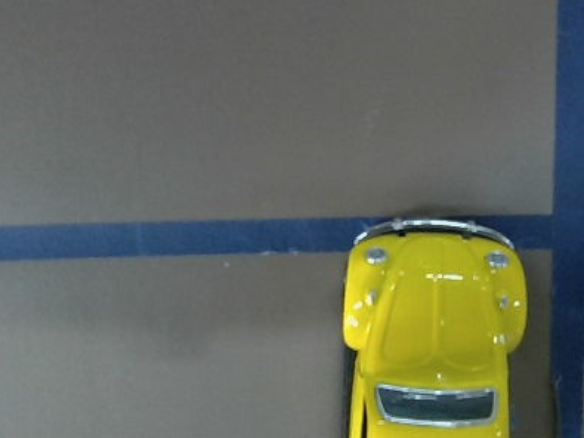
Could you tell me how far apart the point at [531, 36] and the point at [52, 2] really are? ~0.121 m
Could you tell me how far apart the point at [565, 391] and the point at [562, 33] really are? ~0.096 m
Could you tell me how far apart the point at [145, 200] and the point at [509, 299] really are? ~0.096 m
